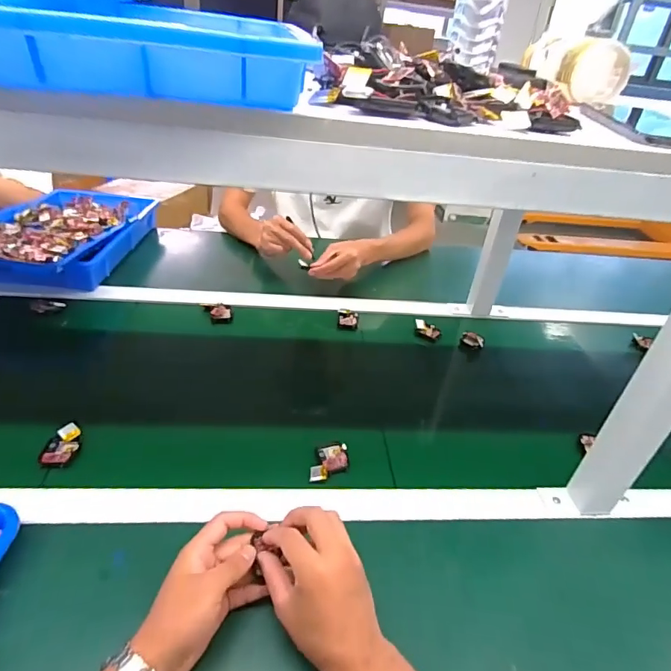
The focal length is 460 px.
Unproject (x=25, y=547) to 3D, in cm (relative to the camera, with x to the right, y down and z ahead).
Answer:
(-29.6, 20.1, 45.6)

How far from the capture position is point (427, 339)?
82.2 cm

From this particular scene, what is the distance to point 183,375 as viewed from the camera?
800 millimetres

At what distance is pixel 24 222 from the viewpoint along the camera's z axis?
0.90m

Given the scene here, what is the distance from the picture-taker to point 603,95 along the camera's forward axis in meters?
0.49

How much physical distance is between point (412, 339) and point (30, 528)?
59.4 centimetres

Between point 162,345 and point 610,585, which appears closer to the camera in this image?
point 610,585

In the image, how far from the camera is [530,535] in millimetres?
536

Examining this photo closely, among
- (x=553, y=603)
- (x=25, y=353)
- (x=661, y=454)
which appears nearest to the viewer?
(x=553, y=603)

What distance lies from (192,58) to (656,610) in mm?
671

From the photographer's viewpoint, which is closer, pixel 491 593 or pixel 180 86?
pixel 180 86

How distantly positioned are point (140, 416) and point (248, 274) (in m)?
0.38

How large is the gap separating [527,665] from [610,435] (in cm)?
24.7

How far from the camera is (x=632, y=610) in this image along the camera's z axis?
48.7 cm

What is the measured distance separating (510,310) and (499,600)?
0.57m

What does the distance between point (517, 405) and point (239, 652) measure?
0.52 meters

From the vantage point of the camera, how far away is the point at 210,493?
0.58m

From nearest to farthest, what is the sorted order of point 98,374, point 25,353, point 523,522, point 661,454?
point 523,522
point 661,454
point 98,374
point 25,353

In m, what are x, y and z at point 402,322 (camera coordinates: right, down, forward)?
(0.124, -0.026, 0.837)

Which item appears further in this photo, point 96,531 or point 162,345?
point 162,345

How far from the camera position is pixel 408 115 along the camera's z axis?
342mm

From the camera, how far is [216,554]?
0.43 m

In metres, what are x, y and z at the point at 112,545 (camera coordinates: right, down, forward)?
(-0.234, 0.220, 0.500)
